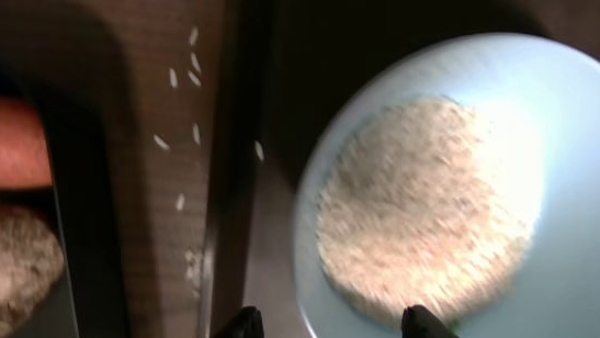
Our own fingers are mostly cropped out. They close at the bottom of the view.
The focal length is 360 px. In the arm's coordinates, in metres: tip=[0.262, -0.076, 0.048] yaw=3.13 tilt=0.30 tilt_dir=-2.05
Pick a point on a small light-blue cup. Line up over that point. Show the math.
Small light-blue cup: at (595, 221)
Spot straight below the gripper: (318, 275)
Error right in the image ≈ 0.097 m
Error up in the image ≈ 0.021 m
Image right, in the arm's axes = (cos(yaw), sin(yaw)) = (cos(3.13), sin(3.13)) = (-1.000, 0.012)
Image up, in the arm's axes = (-sin(yaw), cos(yaw)) = (-0.012, -1.000)
Move = error right * image right + error up * image up = 0.097 * (-1.000, 0.012) + 0.021 * (-0.012, -1.000) = (-0.097, -0.020) m
New position = tip + move = (0.262, -0.076) + (-0.097, -0.020) = (0.165, -0.096) m
Distance to move = sqrt((-0.097)^2 + (-0.020)^2) = 0.099 m
Already lined up (within 0.02 m)? 0.099 >= 0.02, so no
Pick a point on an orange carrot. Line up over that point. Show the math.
Orange carrot: at (8, 144)
Spot straight below the gripper: (318, 275)
Error right in the image ≈ -0.091 m
Error up in the image ≈ 0.046 m
Image right, in the arm's axes = (cos(yaw), sin(yaw)) = (cos(3.13), sin(3.13)) = (-1.000, 0.012)
Image up, in the arm's axes = (-sin(yaw), cos(yaw)) = (-0.012, -1.000)
Move = error right * image right + error up * image up = -0.091 * (-1.000, 0.012) + 0.046 * (-0.012, -1.000) = (0.090, -0.047) m
New position = tip + move = (0.262, -0.076) + (0.090, -0.047) = (0.352, -0.123) m
Distance to move = sqrt(0.090^2 + (-0.047)^2) = 0.102 m
Already lined up (within 0.02 m)? 0.102 >= 0.02, so no
